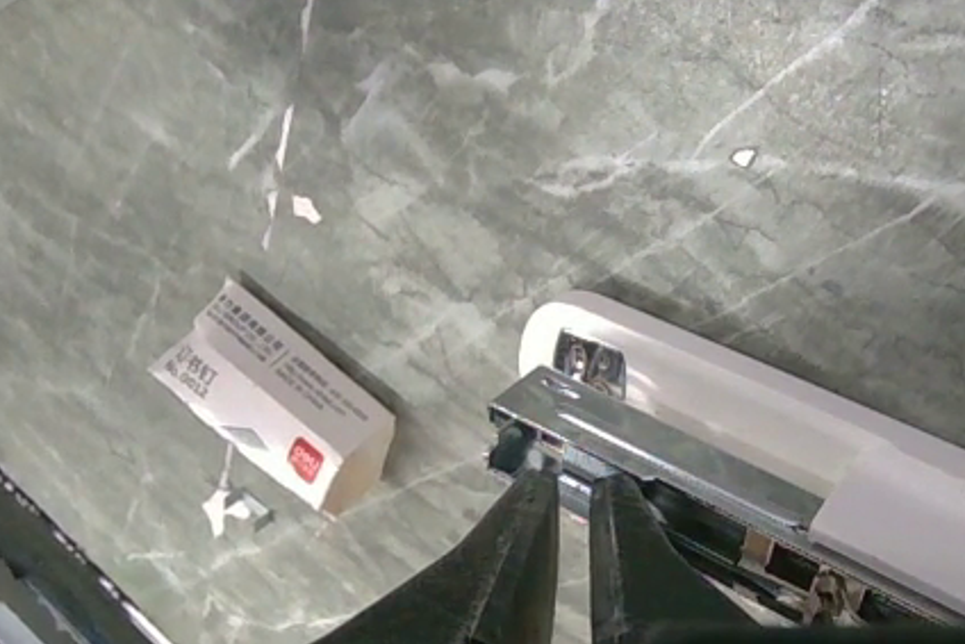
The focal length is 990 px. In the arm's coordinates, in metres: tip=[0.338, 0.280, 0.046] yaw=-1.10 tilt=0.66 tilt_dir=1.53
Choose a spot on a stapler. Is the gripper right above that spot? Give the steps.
Stapler: pixel (847, 519)
Where the gripper would land: (635, 436)
Offset right in the image ≈ 0.038 m
Offset up in the image ≈ 0.003 m
Image right, in the arm's axes = (cos(yaw), sin(yaw)) = (cos(-1.10), sin(-1.10)) = (0.454, -0.891)
Image up, in the arm's axes = (-sin(yaw), cos(yaw)) = (0.891, 0.454)
Move = offset right × image right + offset up × image up = 0.038 × (0.454, -0.891) + 0.003 × (0.891, 0.454) = (0.020, -0.032) m
Target = tip + move = (0.338, 0.280) + (0.020, -0.032) = (0.358, 0.248) m
Length of the move = √(0.020² + (-0.032)²) = 0.038 m
Lined up (within 0.02 m)? 0.038 ≥ 0.02, so no
